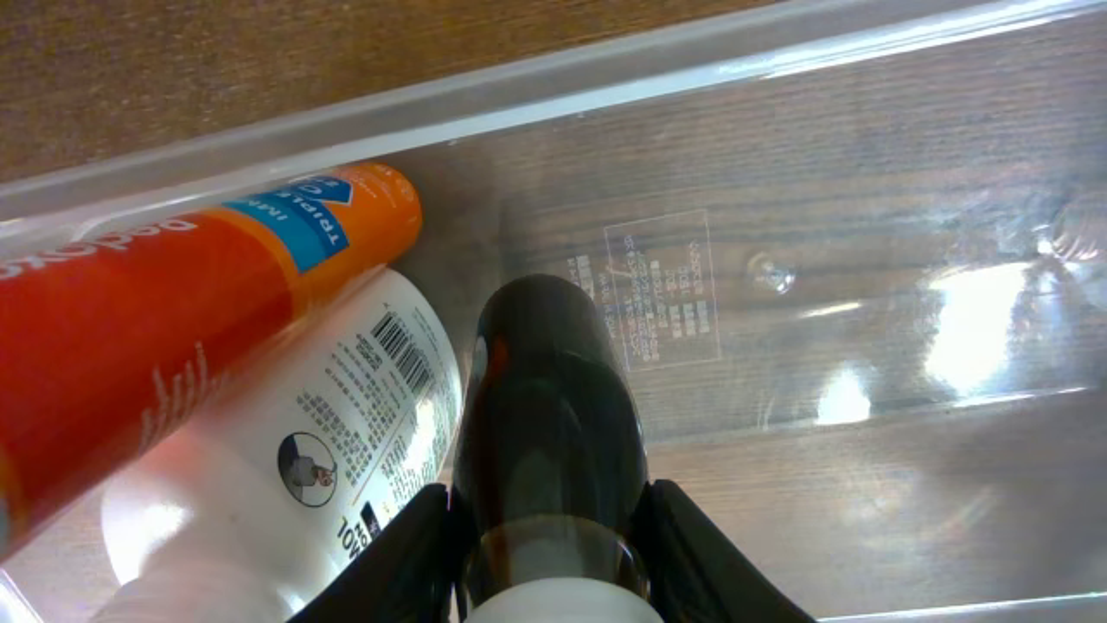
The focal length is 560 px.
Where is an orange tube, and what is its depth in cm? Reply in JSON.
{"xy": [140, 308], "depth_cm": 6.5}
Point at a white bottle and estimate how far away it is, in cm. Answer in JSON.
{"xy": [236, 530], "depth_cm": 8.6}
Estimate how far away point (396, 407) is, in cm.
13.1
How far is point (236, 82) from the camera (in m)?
0.156
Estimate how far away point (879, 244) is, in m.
0.164
